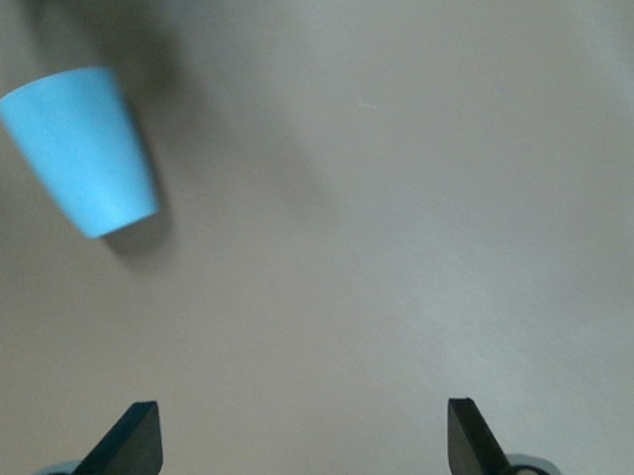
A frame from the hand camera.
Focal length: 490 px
<question>Whats the length of the light-blue cup
Reply in plain English.</question>
<answer>Around 4.2 inches long.</answer>
<question>Tell me how wide the light-blue cup is. Reply in plain English.</question>
<answer>Best guess: 2.9 inches.</answer>
<question>How much distance separates the camera from the light-blue cup? Reply in plain English.</question>
<answer>12.7 inches or so.</answer>
